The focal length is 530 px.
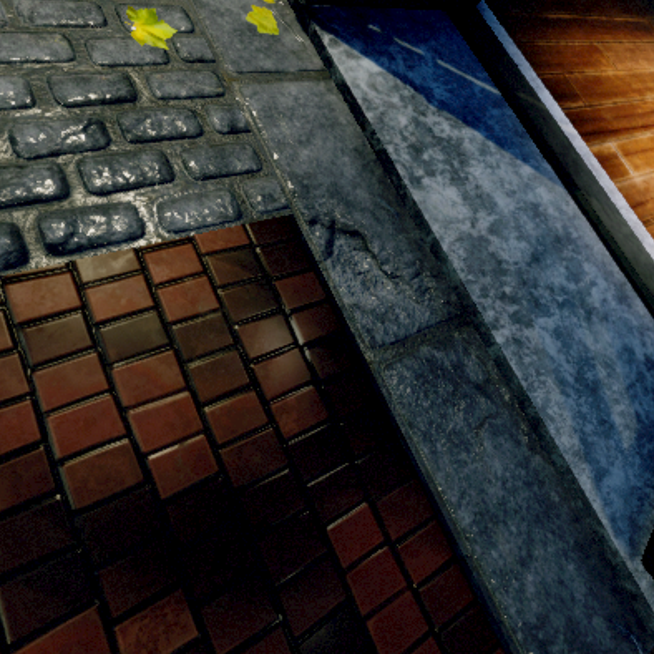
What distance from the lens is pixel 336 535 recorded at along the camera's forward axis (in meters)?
1.59

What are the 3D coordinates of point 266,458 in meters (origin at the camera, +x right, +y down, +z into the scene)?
(-0.18, 0.37, 1.59)

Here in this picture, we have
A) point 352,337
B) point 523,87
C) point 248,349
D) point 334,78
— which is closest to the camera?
point 248,349

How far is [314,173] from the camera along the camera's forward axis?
6.72 feet

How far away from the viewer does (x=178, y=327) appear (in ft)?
5.29

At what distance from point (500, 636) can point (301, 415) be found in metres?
0.87

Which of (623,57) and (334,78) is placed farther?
(623,57)

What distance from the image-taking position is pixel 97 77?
1.78 m

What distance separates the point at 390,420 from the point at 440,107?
1.55 metres

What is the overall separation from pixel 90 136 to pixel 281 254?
746 mm

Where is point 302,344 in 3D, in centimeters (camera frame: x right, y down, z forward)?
(-8, 5, 178)

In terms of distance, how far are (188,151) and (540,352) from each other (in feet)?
5.04

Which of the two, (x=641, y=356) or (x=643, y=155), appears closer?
(x=641, y=356)

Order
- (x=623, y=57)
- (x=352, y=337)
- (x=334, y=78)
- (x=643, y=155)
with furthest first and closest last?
(x=623, y=57) → (x=643, y=155) → (x=334, y=78) → (x=352, y=337)

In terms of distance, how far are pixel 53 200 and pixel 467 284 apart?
1488 millimetres

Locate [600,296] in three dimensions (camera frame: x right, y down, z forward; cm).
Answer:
(123, -15, 242)

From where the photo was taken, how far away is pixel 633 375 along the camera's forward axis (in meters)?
2.30

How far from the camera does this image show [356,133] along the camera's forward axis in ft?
7.35

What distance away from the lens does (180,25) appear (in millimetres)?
2034

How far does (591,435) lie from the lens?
207 centimetres

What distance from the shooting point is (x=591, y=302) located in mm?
2377

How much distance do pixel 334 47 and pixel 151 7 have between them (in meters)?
0.80

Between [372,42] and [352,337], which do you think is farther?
[372,42]
